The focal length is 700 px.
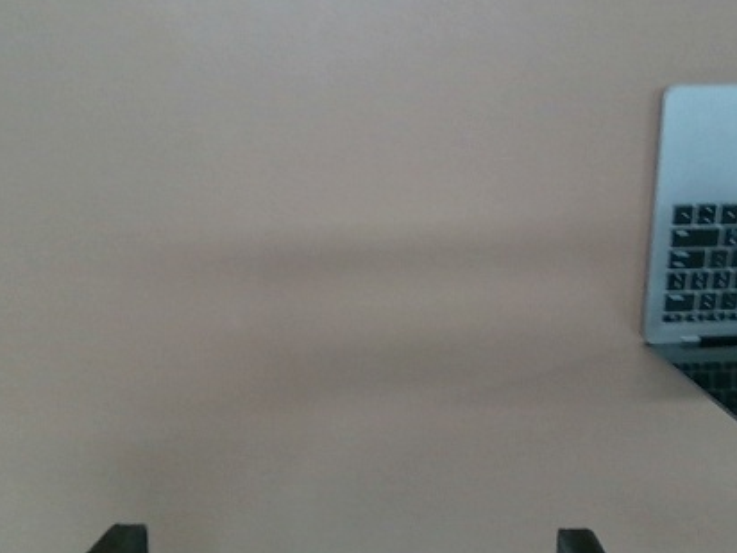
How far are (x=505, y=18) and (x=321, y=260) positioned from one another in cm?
22.6

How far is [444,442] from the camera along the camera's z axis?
1.960 ft

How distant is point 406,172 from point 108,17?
0.24 metres

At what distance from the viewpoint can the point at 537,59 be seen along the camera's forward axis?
0.51 m

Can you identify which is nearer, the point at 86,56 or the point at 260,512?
the point at 86,56

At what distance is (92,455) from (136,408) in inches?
2.33

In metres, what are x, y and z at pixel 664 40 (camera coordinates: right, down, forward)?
(0.220, -0.175, 0.504)

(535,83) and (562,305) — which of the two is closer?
(535,83)

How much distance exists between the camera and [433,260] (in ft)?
1.80

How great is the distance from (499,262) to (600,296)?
90mm

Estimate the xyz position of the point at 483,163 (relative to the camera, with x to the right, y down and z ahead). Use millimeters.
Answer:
(89, -86, 528)

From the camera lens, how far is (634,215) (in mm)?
543

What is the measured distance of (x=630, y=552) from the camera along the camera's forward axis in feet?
2.07

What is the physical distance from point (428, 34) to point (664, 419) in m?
0.38

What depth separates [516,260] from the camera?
552 mm

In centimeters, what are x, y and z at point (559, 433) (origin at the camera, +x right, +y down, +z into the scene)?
(16.6, 13.7, 59.7)

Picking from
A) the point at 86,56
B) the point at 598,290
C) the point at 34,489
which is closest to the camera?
the point at 86,56

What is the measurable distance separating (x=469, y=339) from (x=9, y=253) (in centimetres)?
36.6

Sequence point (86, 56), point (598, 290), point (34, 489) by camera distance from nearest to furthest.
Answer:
point (86, 56) → point (598, 290) → point (34, 489)

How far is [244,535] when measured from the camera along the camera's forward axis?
2.031 feet

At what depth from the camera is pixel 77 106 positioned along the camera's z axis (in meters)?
0.51

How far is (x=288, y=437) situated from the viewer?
0.59 m
